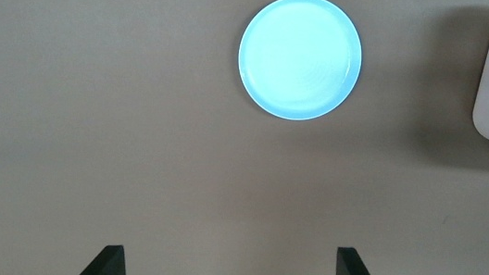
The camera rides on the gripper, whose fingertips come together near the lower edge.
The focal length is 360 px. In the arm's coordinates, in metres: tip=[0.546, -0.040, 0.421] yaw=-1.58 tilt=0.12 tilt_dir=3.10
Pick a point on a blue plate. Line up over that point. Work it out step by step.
Blue plate: pixel (299, 57)
Where the gripper would land: (247, 114)
Gap right in the image ≈ 0.082 m
Gap up in the image ≈ 0.090 m
Image right, in the arm's axes = (cos(yaw), sin(yaw)) = (cos(-1.58), sin(-1.58)) = (-0.009, -1.000)
Image up, in the arm's axes = (-sin(yaw), cos(yaw)) = (1.000, -0.009)
Move = gap right × image right + gap up × image up = 0.082 × (-0.009, -1.000) + 0.090 × (1.000, -0.009) = (0.089, -0.083) m
New position = tip + move = (0.546, -0.040) + (0.089, -0.083) = (0.635, -0.123) m
Distance to move = √(0.089² + (-0.083)²) = 0.122 m
Lined up before the move (within 0.02 m)? 0.122 ≥ 0.02, so no
